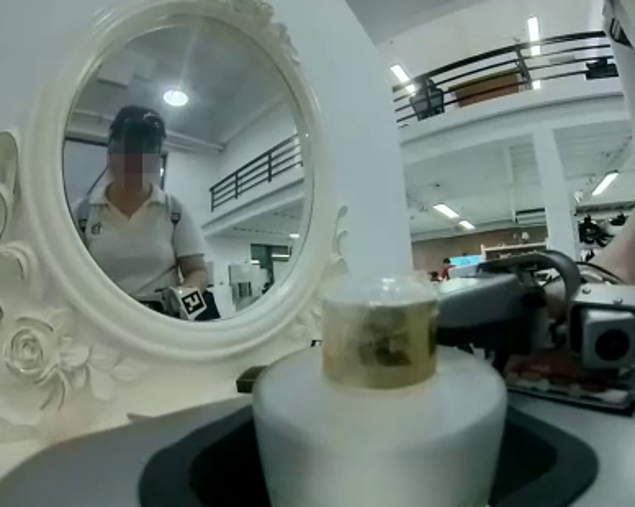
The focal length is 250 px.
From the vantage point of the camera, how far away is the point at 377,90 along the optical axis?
0.903m

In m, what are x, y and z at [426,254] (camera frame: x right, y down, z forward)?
(2.446, 0.003, 5.206)

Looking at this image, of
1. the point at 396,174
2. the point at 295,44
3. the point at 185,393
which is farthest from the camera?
the point at 396,174

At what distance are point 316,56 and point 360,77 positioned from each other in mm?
284

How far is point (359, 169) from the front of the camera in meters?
0.692

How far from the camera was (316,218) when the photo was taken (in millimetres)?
524

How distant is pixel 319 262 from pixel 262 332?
17.9 cm

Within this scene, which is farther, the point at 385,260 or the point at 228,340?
the point at 385,260

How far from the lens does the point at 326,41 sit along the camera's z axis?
2.091ft

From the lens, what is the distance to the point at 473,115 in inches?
82.90

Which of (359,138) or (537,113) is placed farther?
(537,113)

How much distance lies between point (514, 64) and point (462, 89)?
0.819 m

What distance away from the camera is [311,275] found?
0.468 m

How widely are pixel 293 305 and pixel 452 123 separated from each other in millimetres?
2825

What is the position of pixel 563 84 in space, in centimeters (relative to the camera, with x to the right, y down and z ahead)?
(230.5, -177.3, 141.5)

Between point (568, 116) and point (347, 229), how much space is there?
2.792 m

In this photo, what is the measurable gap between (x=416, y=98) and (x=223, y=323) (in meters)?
3.629

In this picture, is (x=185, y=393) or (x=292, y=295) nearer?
(x=185, y=393)

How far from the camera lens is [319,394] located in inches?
2.80

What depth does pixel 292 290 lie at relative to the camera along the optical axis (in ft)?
1.437

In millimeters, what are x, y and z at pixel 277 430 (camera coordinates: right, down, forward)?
(-14, 53, 65)

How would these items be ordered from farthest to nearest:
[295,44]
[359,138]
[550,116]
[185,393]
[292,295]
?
[550,116], [359,138], [295,44], [292,295], [185,393]

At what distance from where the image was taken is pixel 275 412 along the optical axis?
69 millimetres
